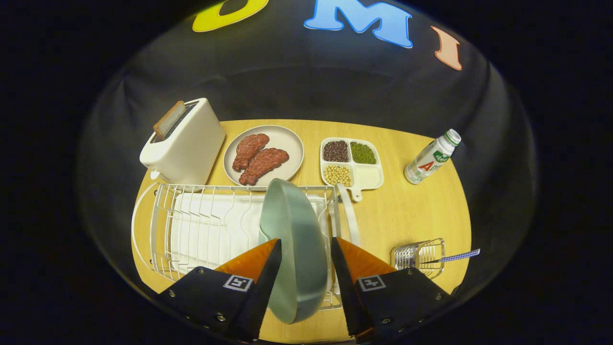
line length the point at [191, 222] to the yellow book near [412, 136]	Not in this picture
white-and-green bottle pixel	[431, 157]
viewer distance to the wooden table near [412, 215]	0.321 m
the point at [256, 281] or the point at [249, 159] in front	The point at [256, 281]
